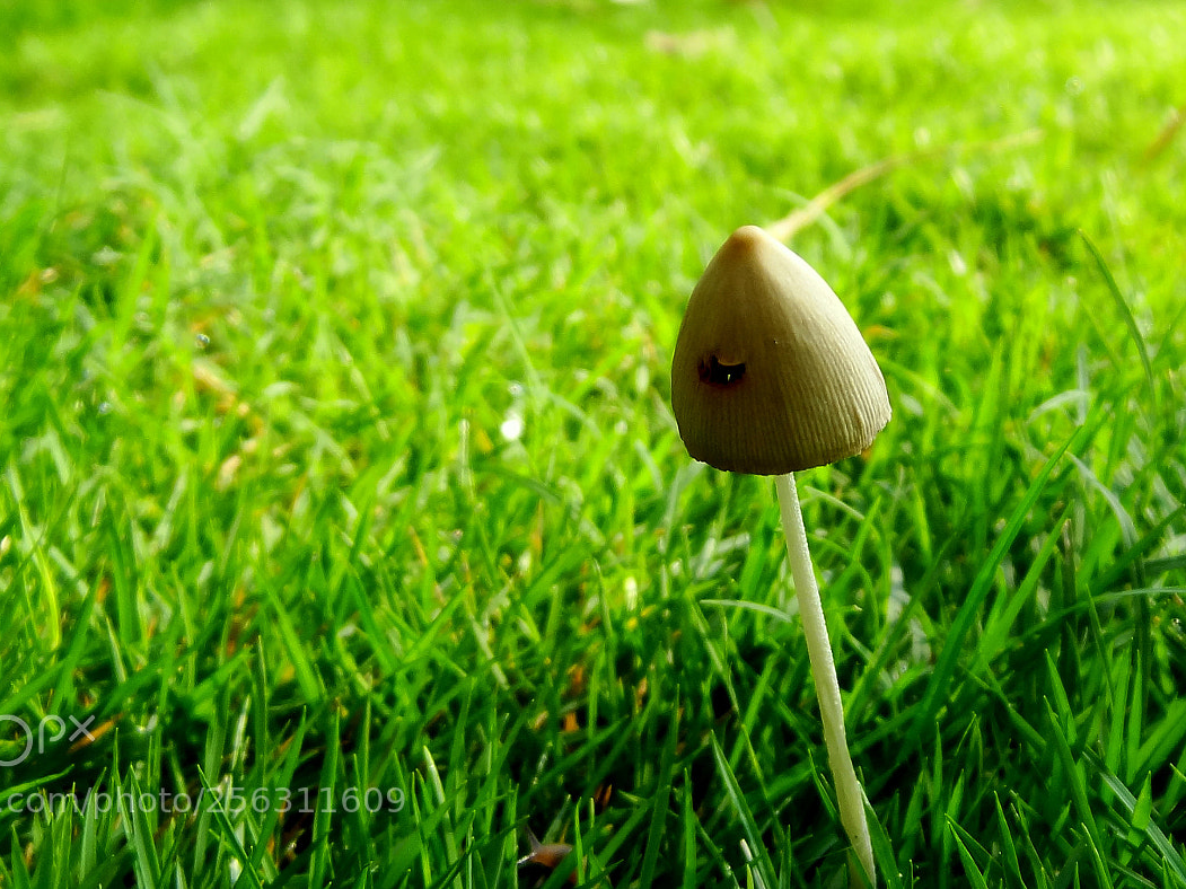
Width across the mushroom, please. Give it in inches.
0.7 inches
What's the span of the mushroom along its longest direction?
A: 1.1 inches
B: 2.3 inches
B
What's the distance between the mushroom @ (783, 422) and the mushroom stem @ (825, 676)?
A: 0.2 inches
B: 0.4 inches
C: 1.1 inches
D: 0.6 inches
C
